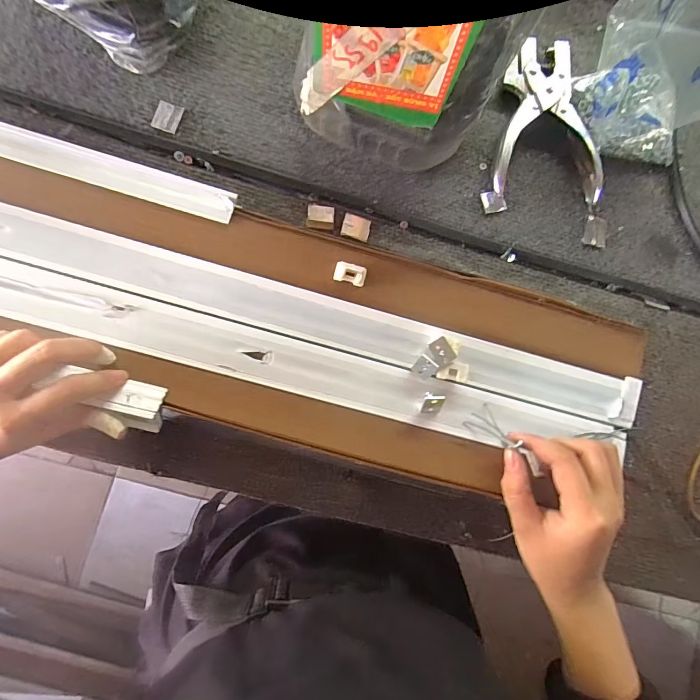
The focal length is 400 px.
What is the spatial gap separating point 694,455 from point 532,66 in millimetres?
381

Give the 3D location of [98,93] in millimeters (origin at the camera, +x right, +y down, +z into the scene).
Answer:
(-207, -211, 332)

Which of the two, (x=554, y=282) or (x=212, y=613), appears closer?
(x=212, y=613)

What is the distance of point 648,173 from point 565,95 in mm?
107

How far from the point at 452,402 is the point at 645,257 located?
9.10 inches

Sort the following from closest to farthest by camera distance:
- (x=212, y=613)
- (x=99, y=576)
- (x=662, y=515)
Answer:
(x=212, y=613) < (x=662, y=515) < (x=99, y=576)

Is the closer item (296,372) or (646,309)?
(296,372)

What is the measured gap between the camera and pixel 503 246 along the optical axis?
361mm

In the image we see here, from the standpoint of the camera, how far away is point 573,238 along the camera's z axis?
366 mm

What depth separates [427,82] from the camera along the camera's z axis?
255mm

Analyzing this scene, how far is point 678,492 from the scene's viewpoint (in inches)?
14.26

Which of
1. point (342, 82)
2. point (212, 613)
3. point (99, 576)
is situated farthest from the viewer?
point (99, 576)

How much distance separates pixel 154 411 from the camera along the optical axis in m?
0.29

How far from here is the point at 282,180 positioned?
346 mm

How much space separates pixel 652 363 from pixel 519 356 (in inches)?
5.57

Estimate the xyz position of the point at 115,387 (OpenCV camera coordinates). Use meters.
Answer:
(-0.167, 0.026, 0.287)

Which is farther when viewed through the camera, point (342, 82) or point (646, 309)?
point (646, 309)

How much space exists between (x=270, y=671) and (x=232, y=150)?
37.3 centimetres

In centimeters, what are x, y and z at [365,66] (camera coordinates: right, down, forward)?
(1.0, -18.0, 25.6)

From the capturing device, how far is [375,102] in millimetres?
283

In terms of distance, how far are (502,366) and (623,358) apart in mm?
111

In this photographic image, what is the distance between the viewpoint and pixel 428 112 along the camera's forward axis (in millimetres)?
278

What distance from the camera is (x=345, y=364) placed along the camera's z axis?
32.6 cm
